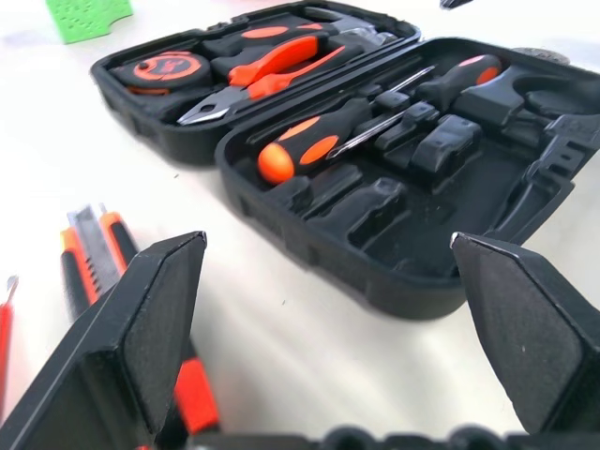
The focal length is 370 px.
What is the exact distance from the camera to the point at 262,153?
196 millimetres

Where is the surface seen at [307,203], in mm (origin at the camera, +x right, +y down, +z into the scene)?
(4, -10, 178)

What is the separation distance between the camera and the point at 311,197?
17.9 cm

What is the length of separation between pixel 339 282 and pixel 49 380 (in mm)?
125

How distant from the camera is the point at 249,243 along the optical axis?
7.30 inches

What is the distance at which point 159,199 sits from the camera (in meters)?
0.209

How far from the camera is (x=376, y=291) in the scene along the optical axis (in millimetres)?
140

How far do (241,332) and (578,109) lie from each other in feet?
0.821

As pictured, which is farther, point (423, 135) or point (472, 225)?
point (423, 135)

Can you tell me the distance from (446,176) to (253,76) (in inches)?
5.59

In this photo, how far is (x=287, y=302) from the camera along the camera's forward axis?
6.26 inches

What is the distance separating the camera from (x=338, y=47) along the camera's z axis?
0.290 m

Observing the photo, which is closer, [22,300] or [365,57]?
[22,300]

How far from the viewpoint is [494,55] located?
0.275m

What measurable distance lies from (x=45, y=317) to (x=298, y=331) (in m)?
0.105

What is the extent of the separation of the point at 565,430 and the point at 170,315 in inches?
2.92

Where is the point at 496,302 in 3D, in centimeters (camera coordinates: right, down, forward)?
(4.4, 1.7, 8.2)

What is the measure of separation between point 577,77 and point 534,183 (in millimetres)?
133

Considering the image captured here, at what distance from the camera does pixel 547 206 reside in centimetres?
15.7

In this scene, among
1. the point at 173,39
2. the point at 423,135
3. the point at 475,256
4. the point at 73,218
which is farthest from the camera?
the point at 173,39

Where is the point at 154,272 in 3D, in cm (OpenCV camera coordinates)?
(-2.8, 0.9, 7.2)

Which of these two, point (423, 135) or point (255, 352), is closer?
point (255, 352)

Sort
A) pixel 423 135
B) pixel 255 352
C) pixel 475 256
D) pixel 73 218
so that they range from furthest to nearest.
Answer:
pixel 423 135 > pixel 73 218 > pixel 255 352 > pixel 475 256
